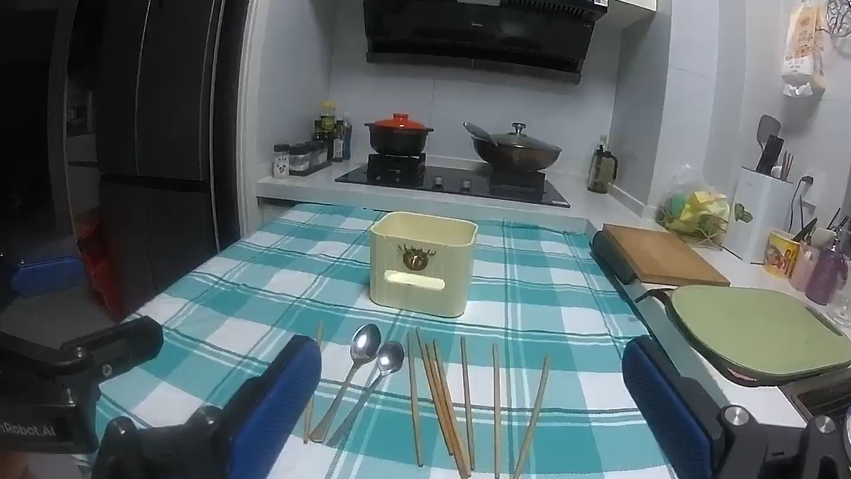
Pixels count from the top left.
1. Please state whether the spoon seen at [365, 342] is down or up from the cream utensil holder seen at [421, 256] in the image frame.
Down.
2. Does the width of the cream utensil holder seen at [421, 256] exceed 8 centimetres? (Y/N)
Y.
